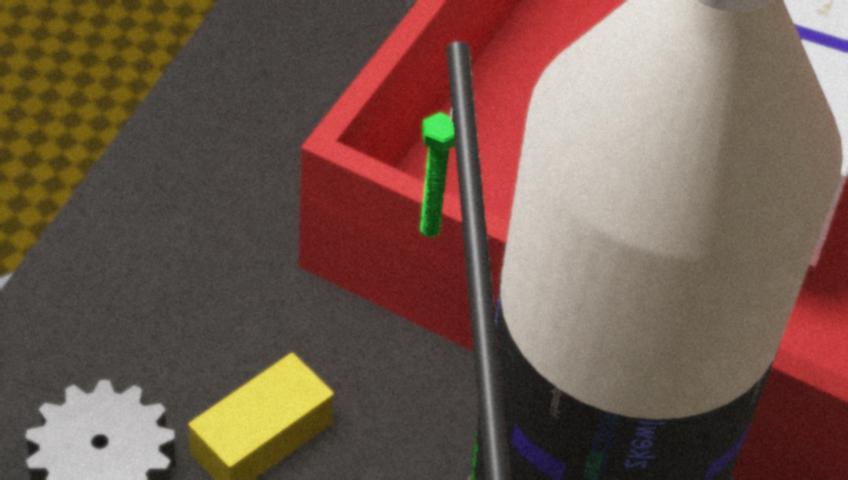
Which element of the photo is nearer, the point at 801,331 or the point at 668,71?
the point at 668,71

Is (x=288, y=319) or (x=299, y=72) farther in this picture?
(x=299, y=72)

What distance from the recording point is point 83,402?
2.355 feet

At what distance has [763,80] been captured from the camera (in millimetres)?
491

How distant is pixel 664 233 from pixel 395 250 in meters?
0.252

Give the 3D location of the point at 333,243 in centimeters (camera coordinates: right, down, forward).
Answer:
(-3.6, 0.1, 76.4)

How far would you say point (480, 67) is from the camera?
2.823 ft

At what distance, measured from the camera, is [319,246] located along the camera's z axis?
0.771 m

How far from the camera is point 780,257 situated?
519 millimetres

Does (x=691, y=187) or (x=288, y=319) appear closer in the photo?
(x=691, y=187)

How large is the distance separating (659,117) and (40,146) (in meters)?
1.563

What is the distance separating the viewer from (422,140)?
831 mm

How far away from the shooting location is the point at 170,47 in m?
2.087

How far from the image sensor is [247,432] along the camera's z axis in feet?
2.340

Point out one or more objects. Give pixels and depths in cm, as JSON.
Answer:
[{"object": "bolt", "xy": [436, 170], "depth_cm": 44.8}, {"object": "block", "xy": [261, 422], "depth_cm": 71.6}]

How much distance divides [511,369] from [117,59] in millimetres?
1538

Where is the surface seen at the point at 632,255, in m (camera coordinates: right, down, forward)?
(0.055, 0.004, 0.512)

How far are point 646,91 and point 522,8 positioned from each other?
0.396 meters
